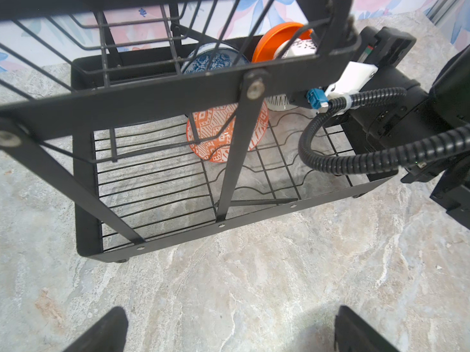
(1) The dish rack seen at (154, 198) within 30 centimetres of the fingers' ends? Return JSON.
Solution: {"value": true}
